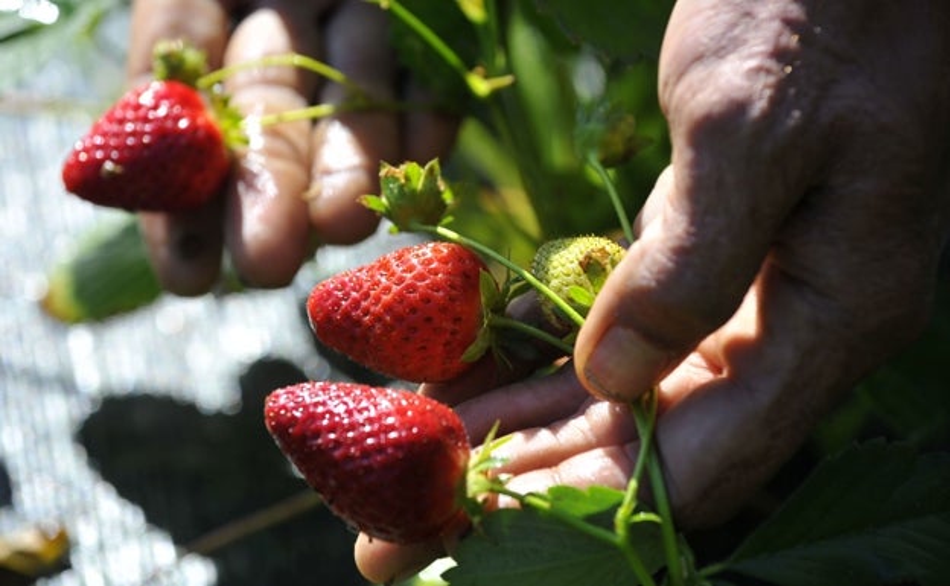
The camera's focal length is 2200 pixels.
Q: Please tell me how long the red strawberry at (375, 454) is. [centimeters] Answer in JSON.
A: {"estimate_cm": 3.7}
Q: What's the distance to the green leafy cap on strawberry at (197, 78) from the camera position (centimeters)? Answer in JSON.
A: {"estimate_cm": 51.6}
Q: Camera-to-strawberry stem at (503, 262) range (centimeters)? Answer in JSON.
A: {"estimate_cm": 38.9}
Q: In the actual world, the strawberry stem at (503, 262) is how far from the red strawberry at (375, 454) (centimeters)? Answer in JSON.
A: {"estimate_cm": 4.5}
